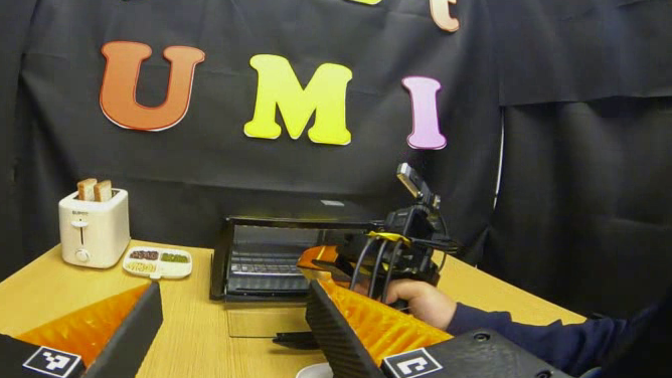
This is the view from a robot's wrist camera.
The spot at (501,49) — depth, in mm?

Roughly 1106 mm from the viewpoint.

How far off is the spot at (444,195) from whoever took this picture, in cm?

Approximately 112.5 cm.

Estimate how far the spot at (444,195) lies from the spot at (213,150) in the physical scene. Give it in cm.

About 80.1 cm.

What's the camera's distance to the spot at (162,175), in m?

It's 0.773 m away.

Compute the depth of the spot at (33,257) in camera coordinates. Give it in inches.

Around 23.9 in.

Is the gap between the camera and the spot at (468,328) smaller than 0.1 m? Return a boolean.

false

